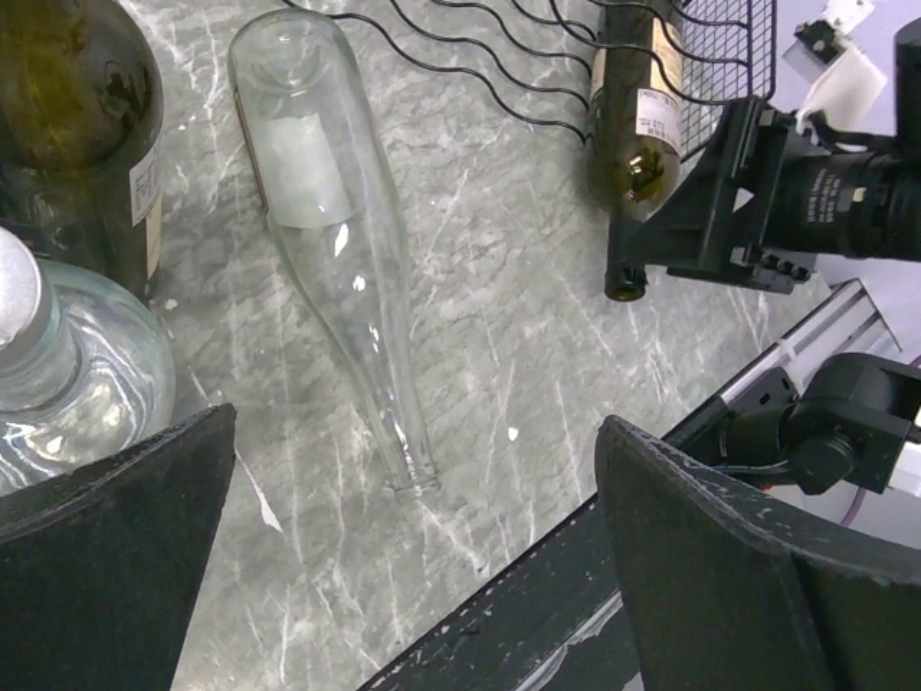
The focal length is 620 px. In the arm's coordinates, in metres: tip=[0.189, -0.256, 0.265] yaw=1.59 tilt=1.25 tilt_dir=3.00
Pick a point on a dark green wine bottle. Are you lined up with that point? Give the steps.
Dark green wine bottle: at (632, 157)
Where the gripper would land if it went straight down: (243, 501)
Offset right in the image ≈ 0.242 m
Offset up in the image ≈ 0.258 m
Image right, in the arm's axes = (cos(yaw), sin(yaw)) = (cos(1.59), sin(1.59)) = (-0.019, 1.000)
Image up, in the arm's axes = (-sin(yaw), cos(yaw)) = (-1.000, -0.019)
Move = offset right × image right + offset up × image up = 0.242 × (-0.019, 1.000) + 0.258 × (-1.000, -0.019) = (-0.263, 0.237) m
Goal = tip + move = (0.189, -0.256) + (-0.263, 0.237) = (-0.074, -0.019) m
Length of the move = √((-0.263)² + 0.237²) = 0.354 m
Lined up (within 0.02 m)? 0.354 ≥ 0.02, so no
